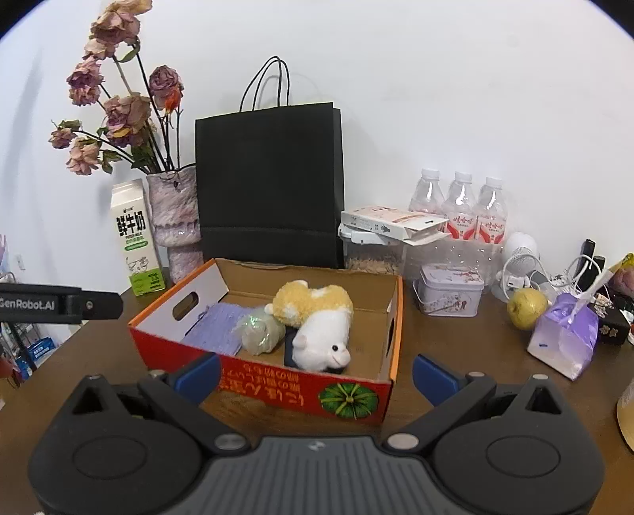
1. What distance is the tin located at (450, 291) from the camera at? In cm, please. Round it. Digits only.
43
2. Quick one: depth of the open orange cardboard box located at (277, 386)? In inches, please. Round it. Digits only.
11
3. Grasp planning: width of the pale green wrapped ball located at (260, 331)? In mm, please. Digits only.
56
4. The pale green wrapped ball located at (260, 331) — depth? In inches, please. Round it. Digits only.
14
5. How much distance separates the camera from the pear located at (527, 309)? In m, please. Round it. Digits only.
0.37
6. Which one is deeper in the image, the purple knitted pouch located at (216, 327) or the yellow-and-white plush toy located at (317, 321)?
purple knitted pouch
